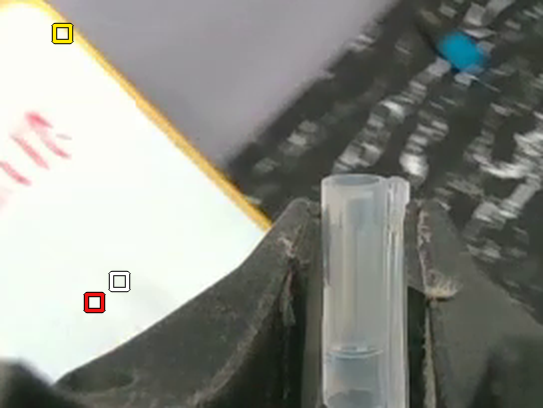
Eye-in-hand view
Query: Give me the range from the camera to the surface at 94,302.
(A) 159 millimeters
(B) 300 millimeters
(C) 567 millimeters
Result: (C)
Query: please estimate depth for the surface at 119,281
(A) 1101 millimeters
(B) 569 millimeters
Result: (B)
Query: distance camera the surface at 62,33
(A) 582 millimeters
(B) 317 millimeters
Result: (A)
